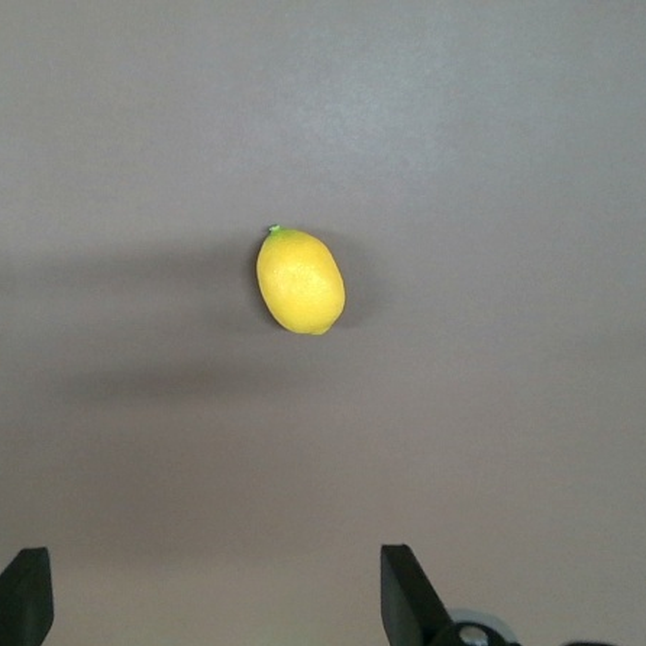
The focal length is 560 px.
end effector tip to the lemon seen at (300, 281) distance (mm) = 285
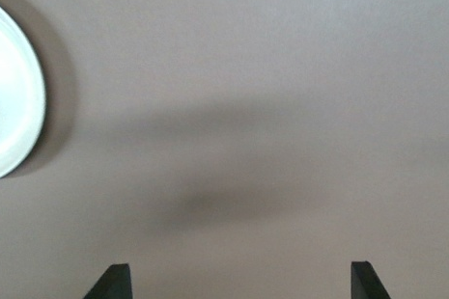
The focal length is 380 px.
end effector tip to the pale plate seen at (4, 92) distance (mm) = 320
